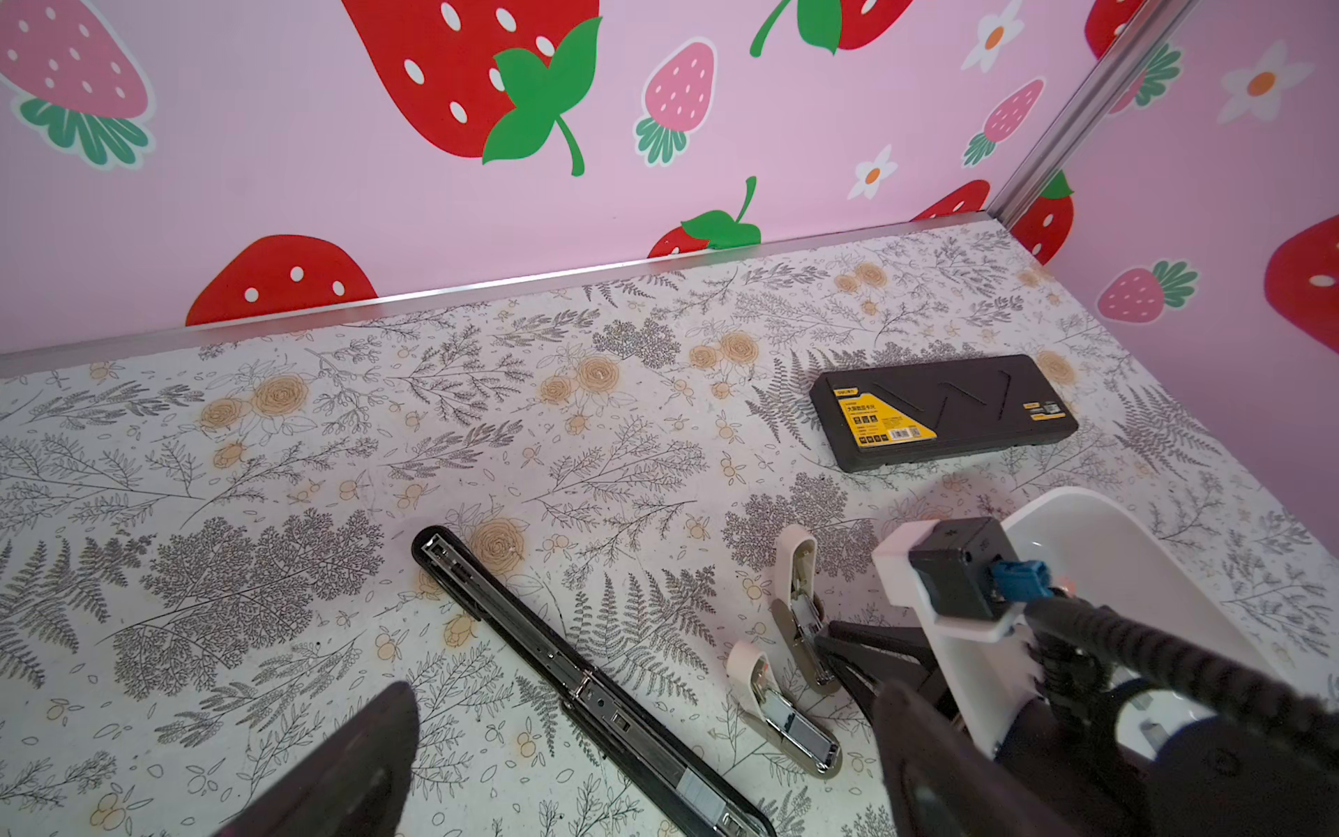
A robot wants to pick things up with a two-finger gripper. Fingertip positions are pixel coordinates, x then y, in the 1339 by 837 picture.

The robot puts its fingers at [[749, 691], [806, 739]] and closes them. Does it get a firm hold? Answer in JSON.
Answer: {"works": false, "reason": "too_narrow"}

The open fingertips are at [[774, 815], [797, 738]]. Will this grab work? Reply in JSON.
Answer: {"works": false, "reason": "finger_hits_object"}

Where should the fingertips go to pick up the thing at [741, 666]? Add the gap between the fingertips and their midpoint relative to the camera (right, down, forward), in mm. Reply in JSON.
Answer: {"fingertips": [[762, 749], [791, 683]], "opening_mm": 43, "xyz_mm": [83, 167, 304]}

